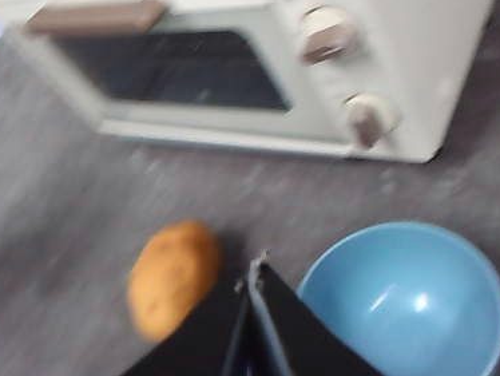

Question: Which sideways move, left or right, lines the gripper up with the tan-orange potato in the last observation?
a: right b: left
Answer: b

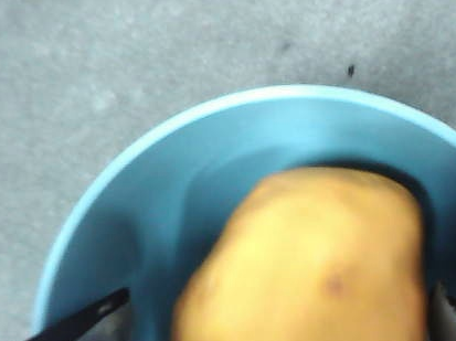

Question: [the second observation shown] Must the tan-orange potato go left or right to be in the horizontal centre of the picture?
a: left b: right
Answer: a

